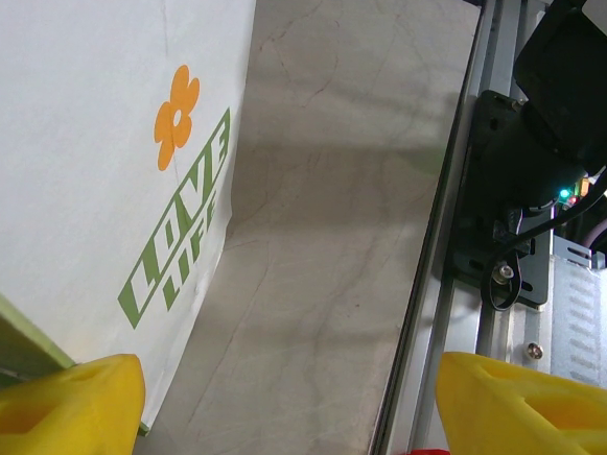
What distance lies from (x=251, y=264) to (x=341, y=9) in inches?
11.68

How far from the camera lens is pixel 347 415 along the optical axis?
0.745ft

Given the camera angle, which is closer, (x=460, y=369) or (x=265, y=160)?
(x=460, y=369)

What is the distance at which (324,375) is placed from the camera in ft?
0.771

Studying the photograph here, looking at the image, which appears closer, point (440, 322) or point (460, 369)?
point (460, 369)

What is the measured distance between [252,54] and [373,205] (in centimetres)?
17.2

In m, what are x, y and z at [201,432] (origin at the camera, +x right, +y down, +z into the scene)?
(-0.052, 0.105, 0.207)

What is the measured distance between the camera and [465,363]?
3.30 inches

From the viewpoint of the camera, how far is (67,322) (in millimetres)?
75

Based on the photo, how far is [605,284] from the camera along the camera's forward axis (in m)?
0.311

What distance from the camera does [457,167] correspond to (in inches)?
13.33

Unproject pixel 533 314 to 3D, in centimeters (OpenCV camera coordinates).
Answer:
(15.6, 5.9, 28.5)

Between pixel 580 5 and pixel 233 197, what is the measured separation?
0.724 feet

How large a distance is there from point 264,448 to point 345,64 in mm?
313

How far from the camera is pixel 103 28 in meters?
0.061

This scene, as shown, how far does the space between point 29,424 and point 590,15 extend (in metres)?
0.273

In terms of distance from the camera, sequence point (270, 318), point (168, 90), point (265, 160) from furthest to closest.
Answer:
point (265, 160) → point (270, 318) → point (168, 90)

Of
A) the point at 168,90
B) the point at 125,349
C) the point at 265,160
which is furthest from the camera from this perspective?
the point at 265,160

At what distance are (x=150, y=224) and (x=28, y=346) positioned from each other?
0.040 metres

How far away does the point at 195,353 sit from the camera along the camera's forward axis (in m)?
0.225

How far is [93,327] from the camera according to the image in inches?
3.40

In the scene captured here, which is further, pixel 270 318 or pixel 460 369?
pixel 270 318

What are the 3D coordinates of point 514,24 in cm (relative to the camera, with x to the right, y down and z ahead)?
(23.9, -23.1, 46.8)
